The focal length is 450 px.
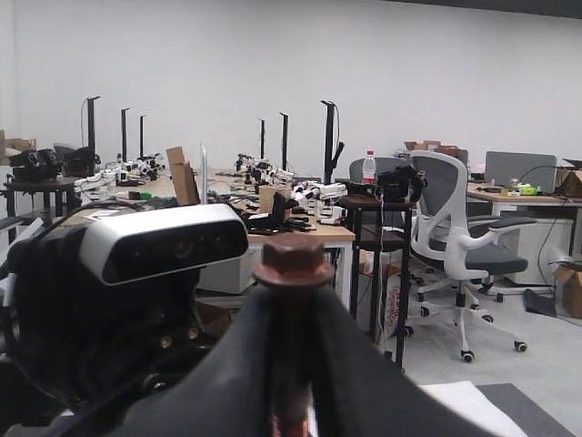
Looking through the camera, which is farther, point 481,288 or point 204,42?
point 204,42

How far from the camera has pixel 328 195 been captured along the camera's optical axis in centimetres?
206.0

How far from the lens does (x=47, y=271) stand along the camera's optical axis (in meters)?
0.21

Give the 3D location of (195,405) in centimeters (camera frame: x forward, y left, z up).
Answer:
(6.7, 1.4, -3.1)

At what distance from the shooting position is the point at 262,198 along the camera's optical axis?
2.06m

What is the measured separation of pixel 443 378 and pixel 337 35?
10.118 feet

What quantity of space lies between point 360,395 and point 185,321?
0.515 feet

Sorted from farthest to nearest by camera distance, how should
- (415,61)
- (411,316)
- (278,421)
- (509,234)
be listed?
(415,61) > (509,234) > (411,316) > (278,421)

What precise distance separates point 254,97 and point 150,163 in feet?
3.94

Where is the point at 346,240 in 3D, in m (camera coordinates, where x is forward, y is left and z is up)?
(1.824, -0.227, -0.177)

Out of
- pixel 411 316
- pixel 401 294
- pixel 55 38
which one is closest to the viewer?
pixel 401 294

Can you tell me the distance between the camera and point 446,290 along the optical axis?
317.0 centimetres

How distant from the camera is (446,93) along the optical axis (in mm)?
4386

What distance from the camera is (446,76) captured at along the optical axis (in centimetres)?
436.9

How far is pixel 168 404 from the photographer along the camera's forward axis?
69 millimetres

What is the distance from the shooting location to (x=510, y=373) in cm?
225.2

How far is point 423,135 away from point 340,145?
2437mm

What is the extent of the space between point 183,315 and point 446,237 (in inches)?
95.42

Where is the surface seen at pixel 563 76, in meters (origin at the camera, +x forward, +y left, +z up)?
(4.564, -2.761, 1.225)

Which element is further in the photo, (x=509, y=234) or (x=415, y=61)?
(x=415, y=61)

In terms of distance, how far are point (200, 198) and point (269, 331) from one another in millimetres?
1987

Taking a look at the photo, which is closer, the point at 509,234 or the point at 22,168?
the point at 22,168

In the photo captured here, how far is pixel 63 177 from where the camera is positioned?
2.59 metres
